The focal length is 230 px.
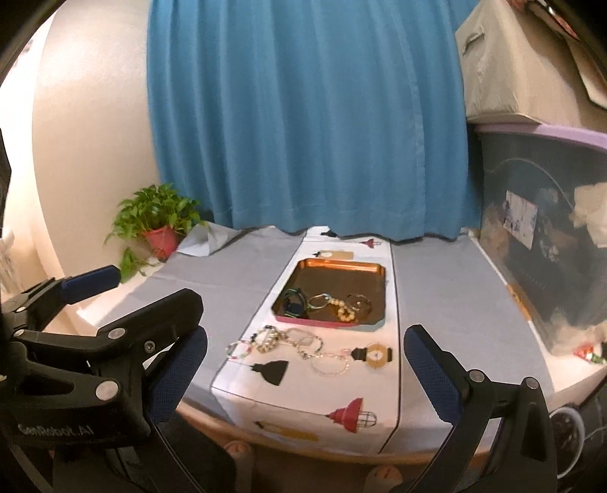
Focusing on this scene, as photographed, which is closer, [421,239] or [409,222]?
[409,222]

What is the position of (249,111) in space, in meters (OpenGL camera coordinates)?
(-0.209, 0.556, -0.753)

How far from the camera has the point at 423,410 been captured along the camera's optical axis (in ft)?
0.894

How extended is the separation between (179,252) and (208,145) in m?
0.456

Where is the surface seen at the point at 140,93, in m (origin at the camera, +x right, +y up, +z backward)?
(-0.765, 0.762, -0.686)

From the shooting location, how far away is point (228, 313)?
0.546 metres

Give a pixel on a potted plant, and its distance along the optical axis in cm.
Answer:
(159, 223), 79.4 cm

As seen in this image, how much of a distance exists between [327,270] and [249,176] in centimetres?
49.4

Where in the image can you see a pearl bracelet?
(345,311)

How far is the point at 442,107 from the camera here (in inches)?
21.29

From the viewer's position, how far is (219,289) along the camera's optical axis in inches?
25.41

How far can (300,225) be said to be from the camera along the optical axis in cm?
90.3

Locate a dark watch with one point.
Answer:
(294, 302)

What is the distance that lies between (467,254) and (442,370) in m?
0.770

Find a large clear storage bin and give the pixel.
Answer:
[550, 234]

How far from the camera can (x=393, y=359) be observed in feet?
1.238

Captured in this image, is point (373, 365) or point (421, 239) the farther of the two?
point (421, 239)

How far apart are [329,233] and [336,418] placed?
28.15 inches

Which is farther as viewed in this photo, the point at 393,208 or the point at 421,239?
the point at 421,239

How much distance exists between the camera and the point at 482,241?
2.269 feet

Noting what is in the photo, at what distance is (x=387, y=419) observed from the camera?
0.902ft

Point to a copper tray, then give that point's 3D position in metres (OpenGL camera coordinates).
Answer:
(338, 265), at (0.102, -0.026, -0.692)
